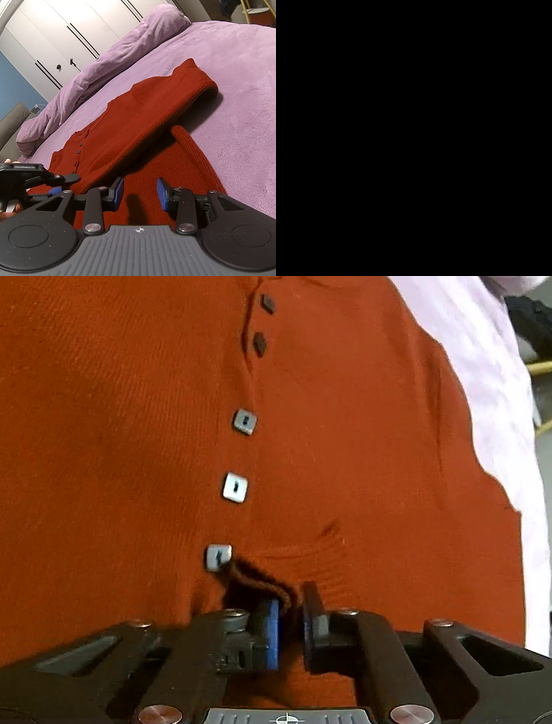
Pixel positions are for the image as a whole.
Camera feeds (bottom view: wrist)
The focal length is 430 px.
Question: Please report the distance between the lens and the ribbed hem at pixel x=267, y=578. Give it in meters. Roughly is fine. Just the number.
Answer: 0.14

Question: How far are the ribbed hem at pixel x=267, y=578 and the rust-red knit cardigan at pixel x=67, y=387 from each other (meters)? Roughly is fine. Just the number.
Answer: 0.09

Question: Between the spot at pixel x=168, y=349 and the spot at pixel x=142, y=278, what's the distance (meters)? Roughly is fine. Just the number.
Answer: 0.03

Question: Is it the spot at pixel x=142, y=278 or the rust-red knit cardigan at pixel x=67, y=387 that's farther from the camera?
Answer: spot at pixel x=142, y=278

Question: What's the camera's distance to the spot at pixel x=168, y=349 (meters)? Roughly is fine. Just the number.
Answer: 0.15

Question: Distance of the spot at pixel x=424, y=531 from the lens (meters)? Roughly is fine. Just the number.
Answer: 0.25

